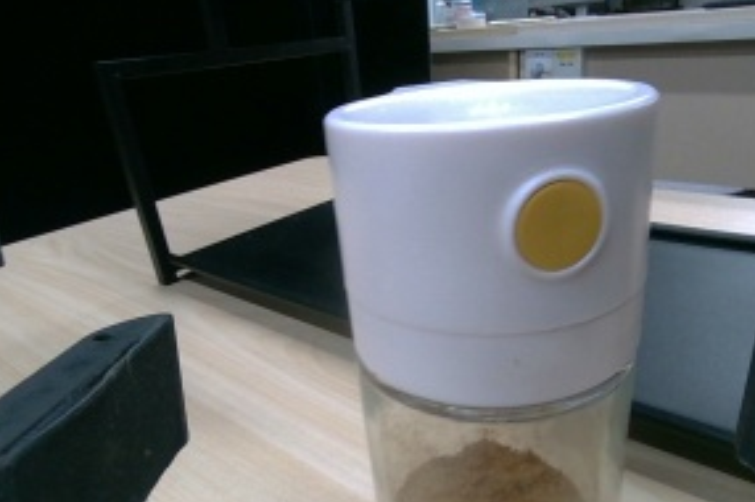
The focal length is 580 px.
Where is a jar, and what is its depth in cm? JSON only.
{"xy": [492, 344], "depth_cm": 9.8}
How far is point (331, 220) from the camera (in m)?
0.449
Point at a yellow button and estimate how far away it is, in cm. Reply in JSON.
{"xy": [558, 223], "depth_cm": 8.9}
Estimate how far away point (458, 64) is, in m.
1.768
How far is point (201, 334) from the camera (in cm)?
32.2
